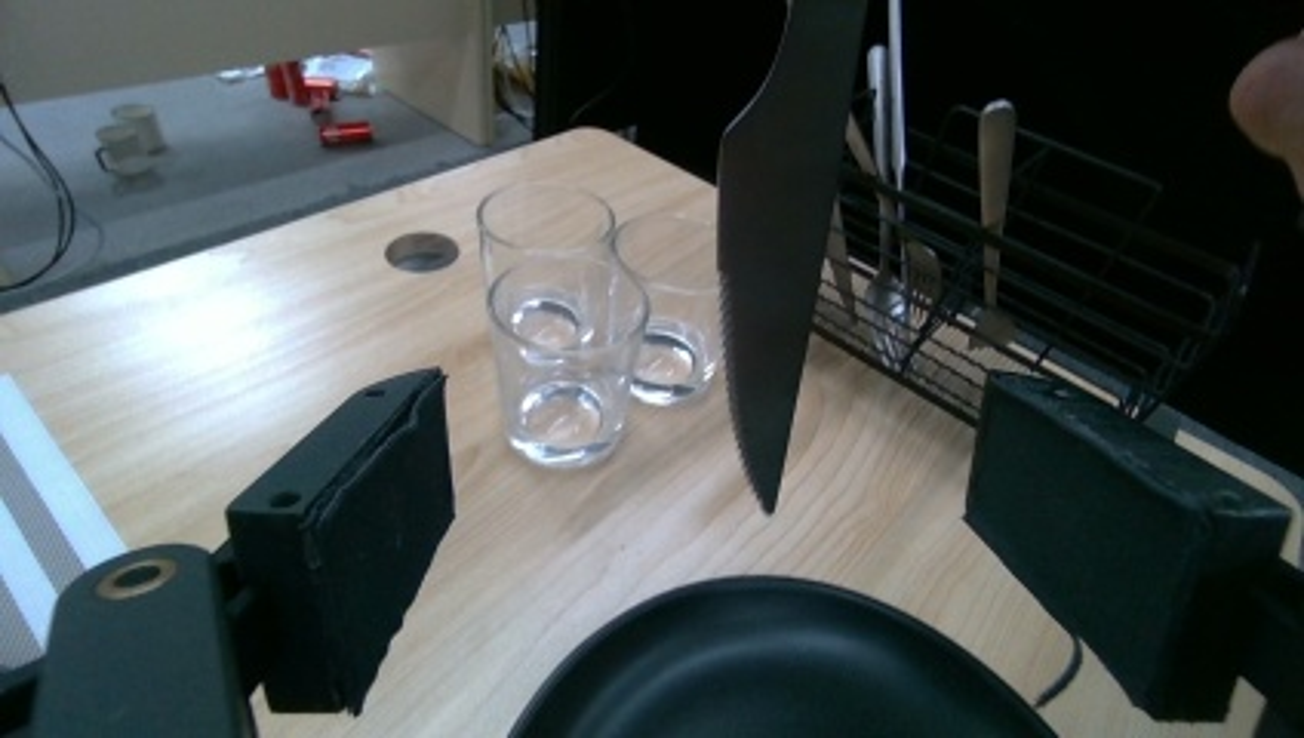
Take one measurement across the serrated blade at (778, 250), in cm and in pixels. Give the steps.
True size ≈ 2.1 cm
Opposite edges: (717, 241), (823, 257)
Size in pixels = √((823 − 717)² + (257 − 241)²) = 107 px
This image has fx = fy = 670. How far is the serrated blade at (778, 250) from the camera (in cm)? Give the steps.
Depth = focal length × true size ÷ size in pixels = 670 × 2.1 ÷ 107 = 13.1 cm
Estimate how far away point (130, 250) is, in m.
1.442
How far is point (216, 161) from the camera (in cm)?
176.1
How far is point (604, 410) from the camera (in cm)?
31.8
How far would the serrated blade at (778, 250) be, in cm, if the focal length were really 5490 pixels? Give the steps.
Depth = focal length × true size ÷ size in pixels = 5490 × 2.1 ÷ 107 = 107.7 cm
